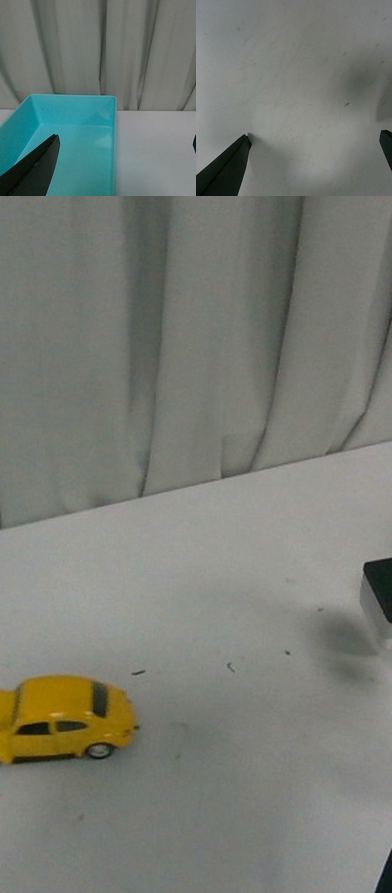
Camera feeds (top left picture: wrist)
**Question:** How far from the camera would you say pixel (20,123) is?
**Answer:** approx. 0.414 m

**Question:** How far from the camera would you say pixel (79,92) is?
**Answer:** approx. 0.518 m

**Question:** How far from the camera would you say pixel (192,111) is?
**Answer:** approx. 0.552 m

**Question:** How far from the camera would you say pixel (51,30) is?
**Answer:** approx. 0.443 m

